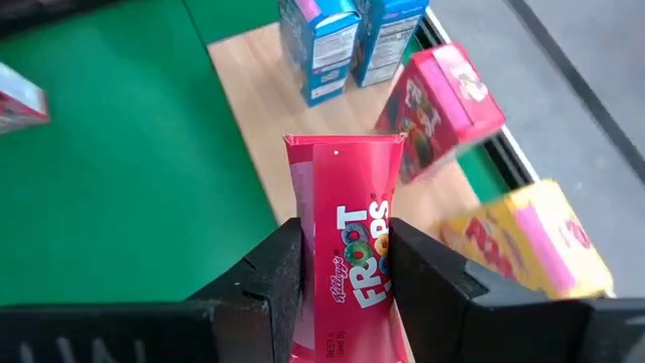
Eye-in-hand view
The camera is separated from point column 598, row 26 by 59.6 inches.
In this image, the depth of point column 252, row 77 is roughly 14.3 inches.
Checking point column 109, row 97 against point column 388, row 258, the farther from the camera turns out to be point column 109, row 97.
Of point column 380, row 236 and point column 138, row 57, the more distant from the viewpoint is point column 138, row 57.
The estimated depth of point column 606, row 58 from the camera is 57.9 inches.
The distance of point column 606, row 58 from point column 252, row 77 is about 71.4 inches.
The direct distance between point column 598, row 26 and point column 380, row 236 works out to 80.5 inches.
